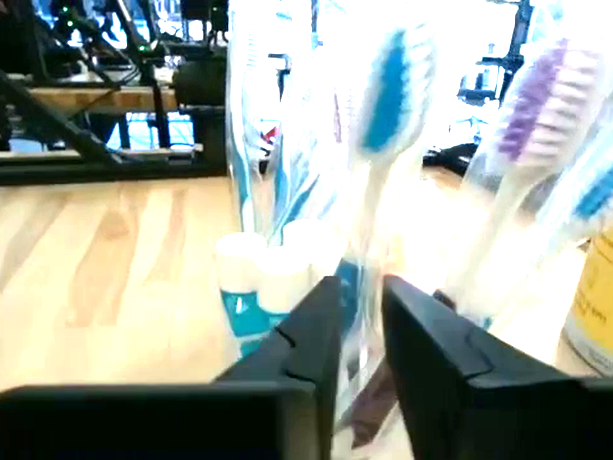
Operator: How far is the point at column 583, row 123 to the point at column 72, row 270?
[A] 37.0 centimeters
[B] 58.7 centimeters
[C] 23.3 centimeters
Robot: A
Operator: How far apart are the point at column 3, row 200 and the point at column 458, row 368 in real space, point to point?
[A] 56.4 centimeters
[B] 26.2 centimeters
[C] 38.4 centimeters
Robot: A
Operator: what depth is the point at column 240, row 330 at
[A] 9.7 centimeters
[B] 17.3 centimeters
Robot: B
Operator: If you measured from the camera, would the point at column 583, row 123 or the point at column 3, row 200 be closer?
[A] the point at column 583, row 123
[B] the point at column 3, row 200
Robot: A
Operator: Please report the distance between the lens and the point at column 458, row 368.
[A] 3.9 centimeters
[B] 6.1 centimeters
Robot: B
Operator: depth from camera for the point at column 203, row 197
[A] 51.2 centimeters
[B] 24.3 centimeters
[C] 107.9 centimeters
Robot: A
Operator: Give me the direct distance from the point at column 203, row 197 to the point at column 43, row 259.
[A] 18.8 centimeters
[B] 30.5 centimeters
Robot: A
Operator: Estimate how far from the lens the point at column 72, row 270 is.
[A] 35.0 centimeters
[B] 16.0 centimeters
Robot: A
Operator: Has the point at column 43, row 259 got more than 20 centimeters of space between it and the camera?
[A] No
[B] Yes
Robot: B
